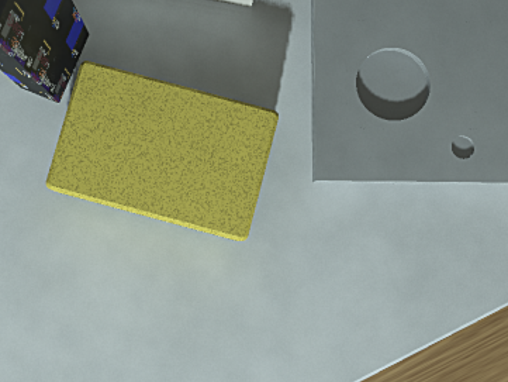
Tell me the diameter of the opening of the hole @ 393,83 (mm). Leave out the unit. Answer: 43
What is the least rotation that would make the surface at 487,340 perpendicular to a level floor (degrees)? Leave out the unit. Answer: 90
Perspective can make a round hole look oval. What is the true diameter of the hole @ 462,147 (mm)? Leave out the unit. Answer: 13
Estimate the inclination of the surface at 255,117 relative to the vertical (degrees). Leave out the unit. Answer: 90
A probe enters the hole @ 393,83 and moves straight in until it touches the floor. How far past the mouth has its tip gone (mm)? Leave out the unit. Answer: 6
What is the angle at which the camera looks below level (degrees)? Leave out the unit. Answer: 84
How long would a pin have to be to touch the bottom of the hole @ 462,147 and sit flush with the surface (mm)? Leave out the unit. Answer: 3
